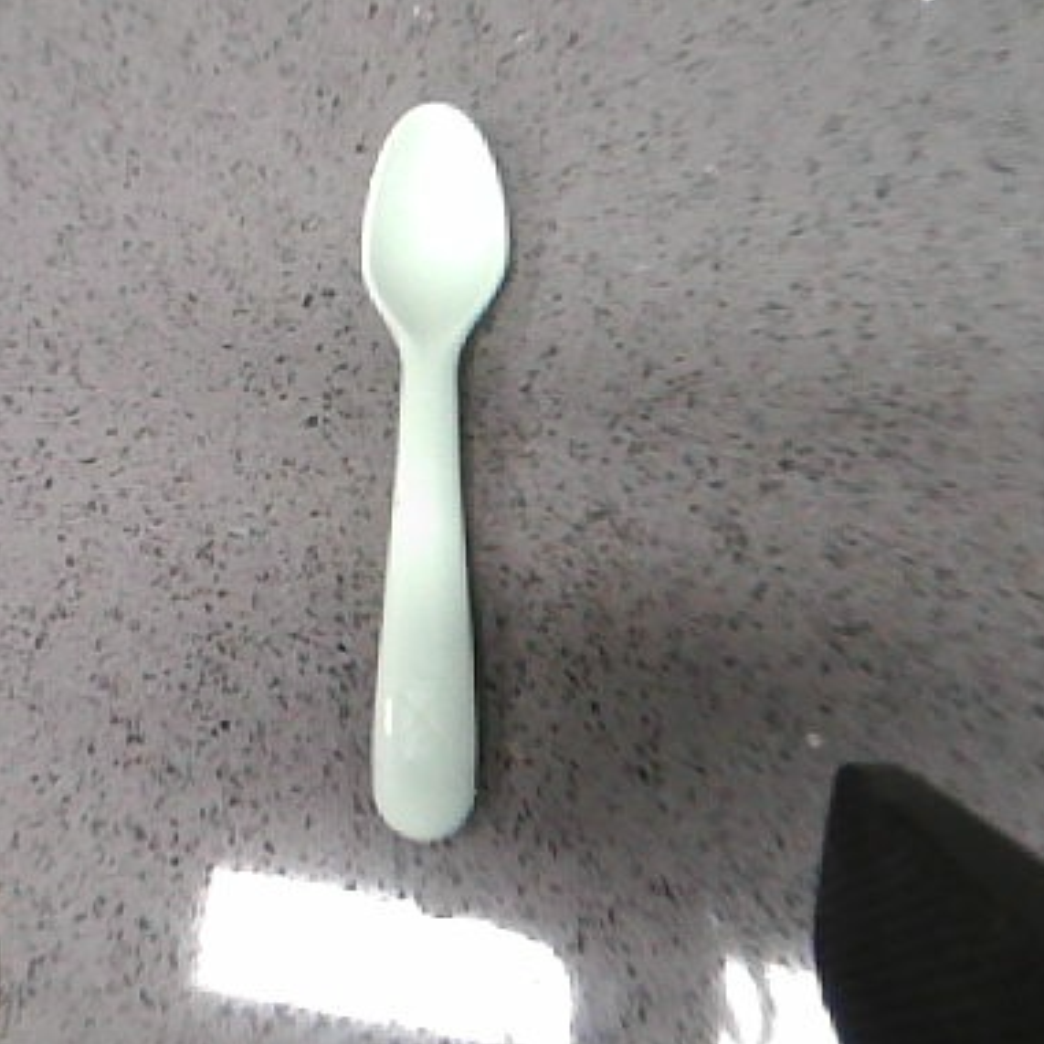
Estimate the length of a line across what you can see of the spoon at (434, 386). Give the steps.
Actual size ~ 16.1 cm
Edges: (434, 105), (434, 839)
Apparent size = 839 - 105 = 734 px
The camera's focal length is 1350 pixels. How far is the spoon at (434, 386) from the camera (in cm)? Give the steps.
Distance = focal length * actual size / apparent size = 1350 * 16.1 / 734 = 29.6 cm
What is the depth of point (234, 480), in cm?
30.8
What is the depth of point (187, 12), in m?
0.331
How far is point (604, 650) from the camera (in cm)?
28.9
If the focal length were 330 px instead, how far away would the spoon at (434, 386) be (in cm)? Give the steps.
Distance = focal length * actual size / apparent size = 330 * 16.1 / 734 = 7.2 cm
